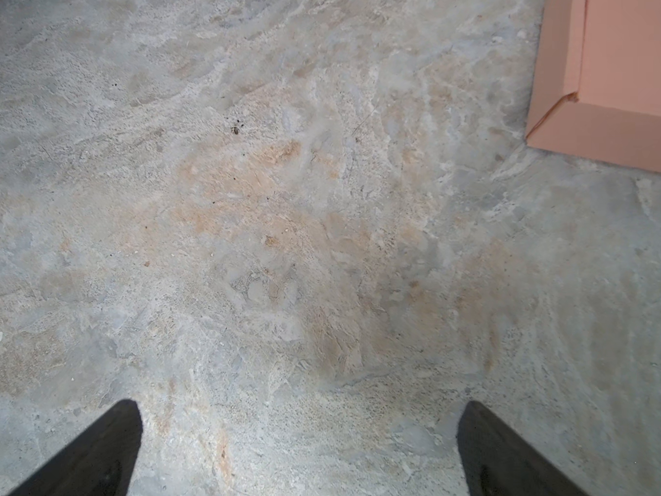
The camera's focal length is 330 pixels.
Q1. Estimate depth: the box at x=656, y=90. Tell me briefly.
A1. It's about 16.4 centimetres away.

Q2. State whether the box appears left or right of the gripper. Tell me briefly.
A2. The box? right.

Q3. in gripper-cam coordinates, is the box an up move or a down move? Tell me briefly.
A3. Up from the camera's view.

